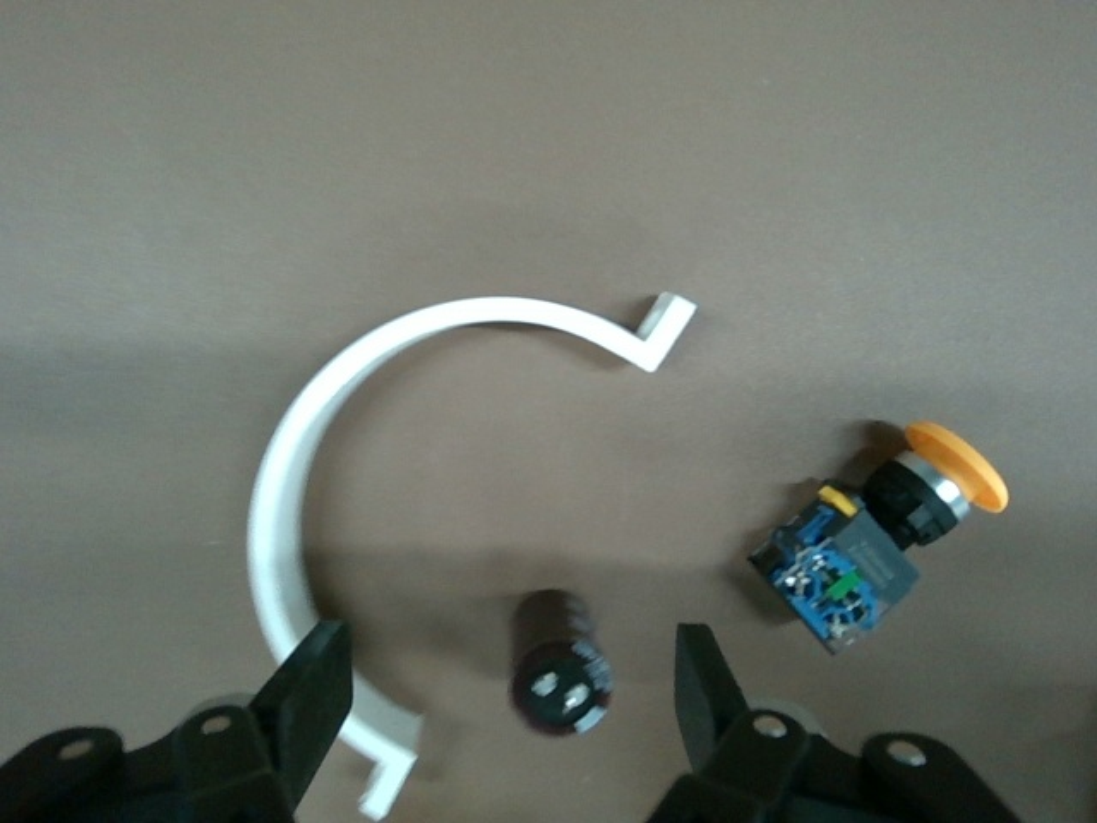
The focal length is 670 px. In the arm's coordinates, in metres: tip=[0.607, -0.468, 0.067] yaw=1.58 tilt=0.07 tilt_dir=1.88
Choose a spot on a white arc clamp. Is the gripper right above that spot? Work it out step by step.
White arc clamp: at (379, 729)
Spot straight below the gripper: (511, 583)
Offset right in the image: about -0.044 m
Offset up in the image: about -0.041 m
Image right, in the arm's axes = (cos(yaw), sin(yaw)) = (cos(1.58), sin(1.58)) = (-0.009, 1.000)
Image up, in the arm's axes = (-sin(yaw), cos(yaw)) = (-1.000, -0.009)
Move = offset right * image right + offset up * image up = -0.044 * (-0.009, 1.000) + (-0.041) * (-1.000, -0.009) = (0.041, -0.044) m
Goal = tip + move = (0.607, -0.468) + (0.041, -0.044) = (0.648, -0.512) m
Distance to move = sqrt(0.041^2 + (-0.044)^2) = 0.060 m
Lined up (within 0.02 m)? 0.060 >= 0.02, so no
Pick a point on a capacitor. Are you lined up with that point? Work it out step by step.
Capacitor: at (561, 684)
Spot straight below the gripper: (511, 583)
Offset right in the image: about 0.013 m
Offset up in the image: about -0.015 m
Image right, in the arm's axes = (cos(yaw), sin(yaw)) = (cos(1.58), sin(1.58)) = (-0.009, 1.000)
Image up, in the arm's axes = (-sin(yaw), cos(yaw)) = (-1.000, -0.009)
Move = offset right * image right + offset up * image up = 0.013 * (-0.009, 1.000) + (-0.015) * (-1.000, -0.009) = (0.015, 0.013) m
Goal = tip + move = (0.607, -0.468) + (0.015, 0.013) = (0.622, -0.455) m
Distance to move = sqrt(0.015^2 + 0.013^2) = 0.01985 m
Lined up (within 0.02 m)? 0.01985 < 0.02, so yes
